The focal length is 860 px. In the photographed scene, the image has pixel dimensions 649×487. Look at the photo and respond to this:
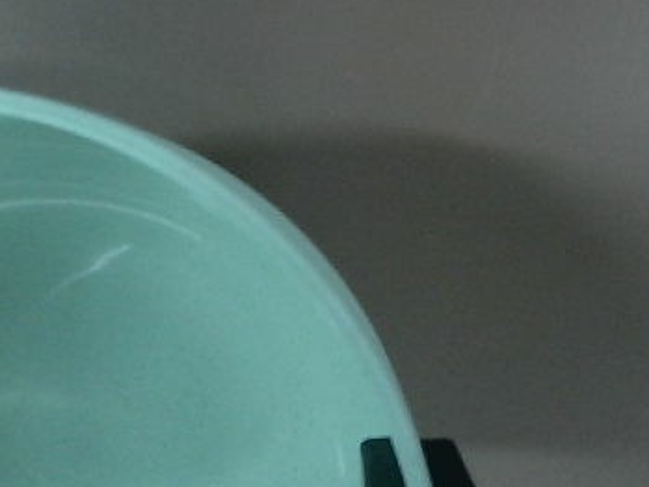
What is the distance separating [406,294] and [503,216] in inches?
1.13

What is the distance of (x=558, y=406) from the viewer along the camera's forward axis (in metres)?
0.204

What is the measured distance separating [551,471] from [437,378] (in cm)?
3.6

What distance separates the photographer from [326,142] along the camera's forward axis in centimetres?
19.5

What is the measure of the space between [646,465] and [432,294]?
0.215 feet

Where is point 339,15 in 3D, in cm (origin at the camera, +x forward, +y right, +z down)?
(18.8, 0.3, -5.1)

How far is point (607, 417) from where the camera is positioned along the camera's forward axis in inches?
8.03

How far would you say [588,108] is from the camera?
18.9 centimetres

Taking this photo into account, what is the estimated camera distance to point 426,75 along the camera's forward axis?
190mm

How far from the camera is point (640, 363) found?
7.89 inches

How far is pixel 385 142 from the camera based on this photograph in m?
0.194

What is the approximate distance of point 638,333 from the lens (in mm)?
199

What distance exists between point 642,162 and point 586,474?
0.248 ft

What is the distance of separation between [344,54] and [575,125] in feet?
0.177

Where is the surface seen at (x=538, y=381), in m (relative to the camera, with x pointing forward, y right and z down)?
(0.203, 0.050, 0.032)

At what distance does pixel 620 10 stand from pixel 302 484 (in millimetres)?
124

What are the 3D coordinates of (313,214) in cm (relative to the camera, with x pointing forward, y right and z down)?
(19.8, -0.3, -0.7)

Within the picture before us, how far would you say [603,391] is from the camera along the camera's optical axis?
20.3 cm
